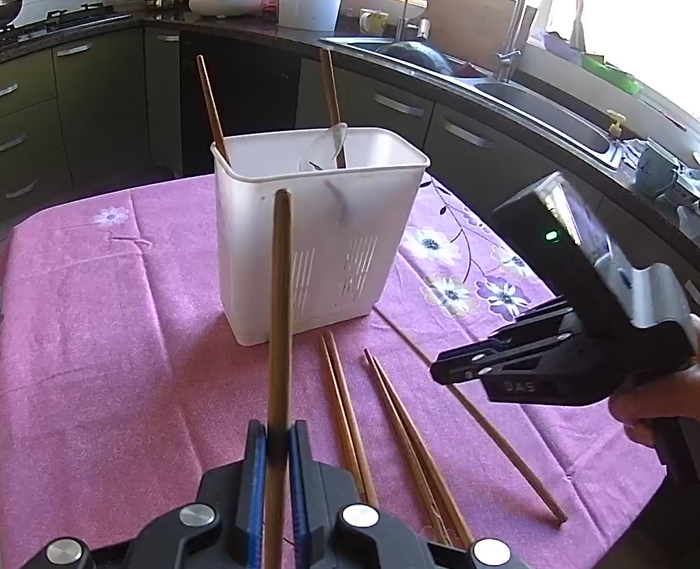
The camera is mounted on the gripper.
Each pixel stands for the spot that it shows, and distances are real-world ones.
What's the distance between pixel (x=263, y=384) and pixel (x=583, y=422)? 306 millimetres
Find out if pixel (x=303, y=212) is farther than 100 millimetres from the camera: yes
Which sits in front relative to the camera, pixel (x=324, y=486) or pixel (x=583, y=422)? pixel (x=324, y=486)
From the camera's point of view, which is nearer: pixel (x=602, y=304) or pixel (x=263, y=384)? pixel (x=602, y=304)
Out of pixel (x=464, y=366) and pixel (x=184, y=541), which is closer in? pixel (x=184, y=541)
